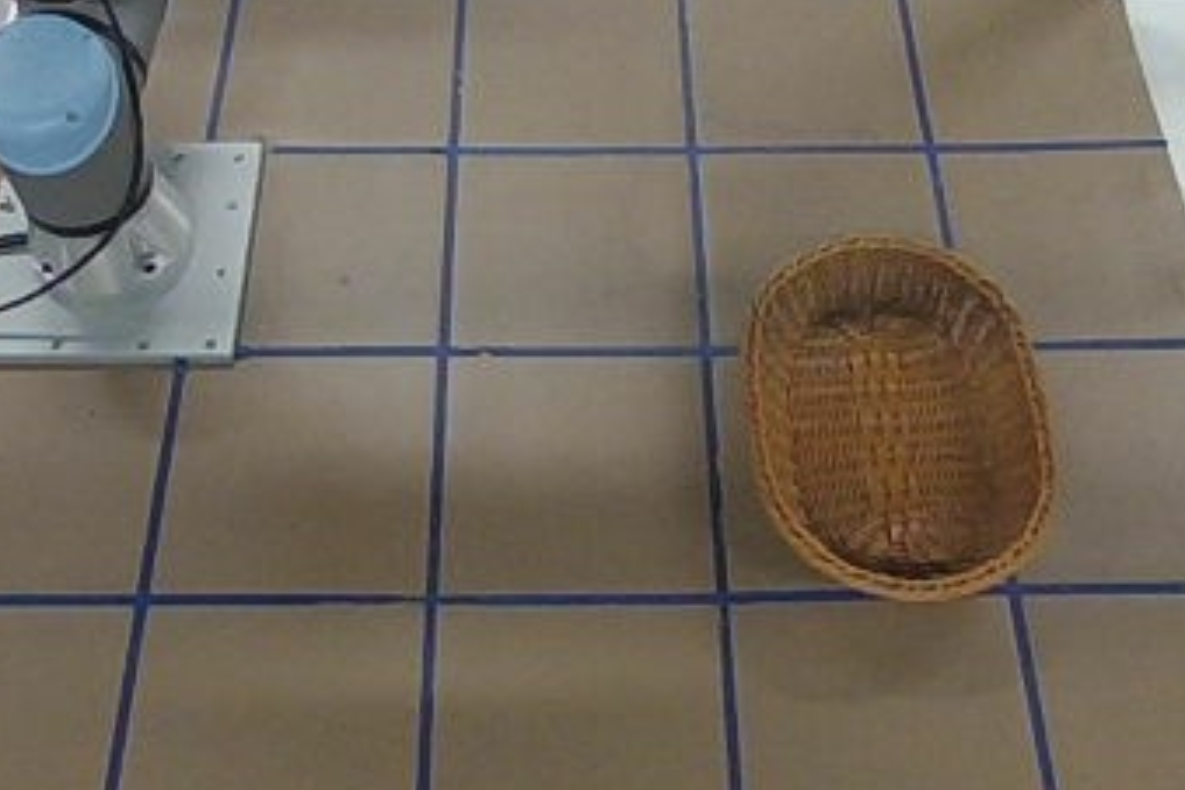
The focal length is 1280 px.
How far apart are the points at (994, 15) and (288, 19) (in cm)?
76.6
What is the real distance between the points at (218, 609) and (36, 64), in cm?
46.5
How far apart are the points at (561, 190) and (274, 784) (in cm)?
62.1
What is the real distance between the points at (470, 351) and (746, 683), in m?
0.39
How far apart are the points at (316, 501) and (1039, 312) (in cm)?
68.4
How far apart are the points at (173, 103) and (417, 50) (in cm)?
26.1
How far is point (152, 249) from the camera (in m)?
1.17
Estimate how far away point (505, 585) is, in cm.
106.9
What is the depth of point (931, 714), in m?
1.01
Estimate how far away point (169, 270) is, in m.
1.20
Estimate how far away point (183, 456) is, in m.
1.13
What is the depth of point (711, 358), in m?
1.18
